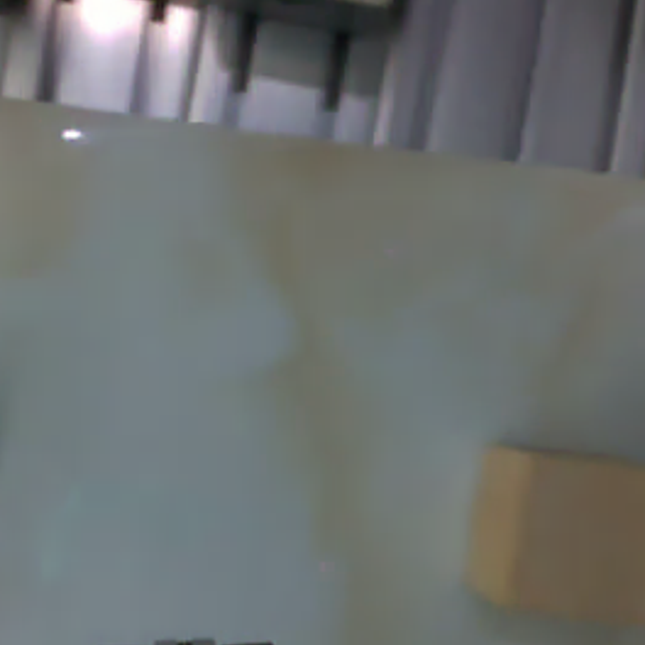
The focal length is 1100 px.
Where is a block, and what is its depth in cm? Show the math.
Position in the image: (575, 514)
Opposite edges: (560, 617), (583, 457)
Span in the image = √((583 - 560)² + (617 - 457)²) = 162 px
Physical span ≈ 6.0 cm
Depth = focal length × physical span / span in the image = 1100 × 6.0 / 162 = 40.7 cm
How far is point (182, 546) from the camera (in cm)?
46.5
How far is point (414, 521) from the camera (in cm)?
47.0
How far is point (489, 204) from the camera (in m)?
0.473
